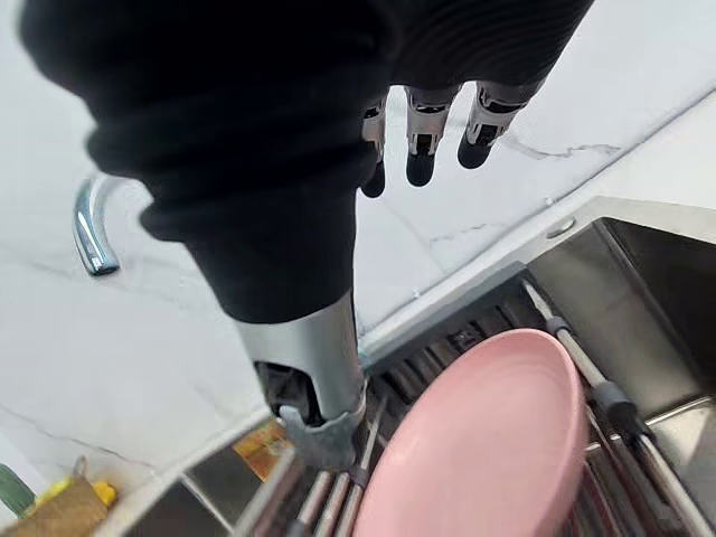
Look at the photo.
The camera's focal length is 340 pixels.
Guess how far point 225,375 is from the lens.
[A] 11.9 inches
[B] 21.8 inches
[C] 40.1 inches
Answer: [B] 21.8 inches
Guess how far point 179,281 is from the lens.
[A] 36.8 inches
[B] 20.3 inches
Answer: [B] 20.3 inches
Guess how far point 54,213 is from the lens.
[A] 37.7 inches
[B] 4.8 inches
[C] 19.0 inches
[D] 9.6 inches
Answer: [C] 19.0 inches
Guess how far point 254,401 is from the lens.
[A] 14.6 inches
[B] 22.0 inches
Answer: [B] 22.0 inches
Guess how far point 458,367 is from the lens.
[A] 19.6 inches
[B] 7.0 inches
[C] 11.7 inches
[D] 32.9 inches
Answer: [C] 11.7 inches
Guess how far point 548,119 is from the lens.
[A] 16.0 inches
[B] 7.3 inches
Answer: [A] 16.0 inches
